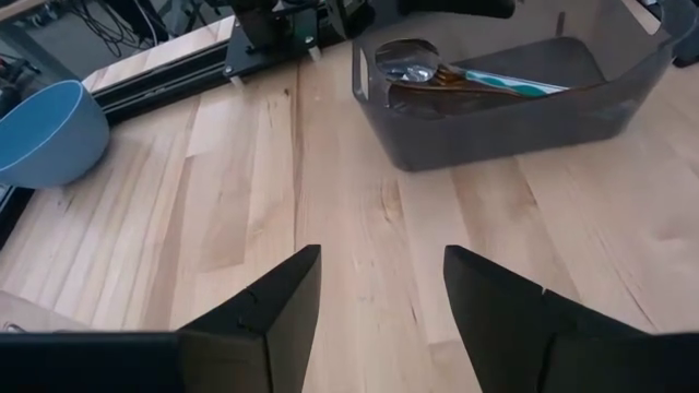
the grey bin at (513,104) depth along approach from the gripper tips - 13.9 cm
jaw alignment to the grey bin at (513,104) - 9.4 cm to the right and 3.6 cm up
